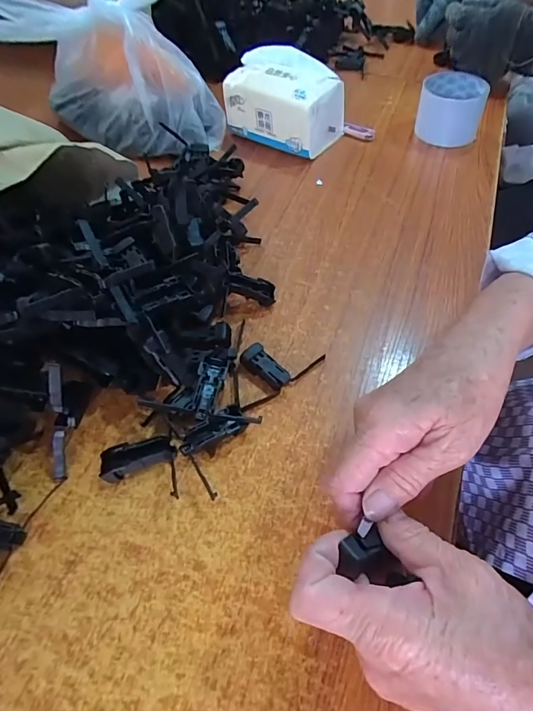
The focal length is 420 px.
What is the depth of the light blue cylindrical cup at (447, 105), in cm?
56.5
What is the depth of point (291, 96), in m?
0.498
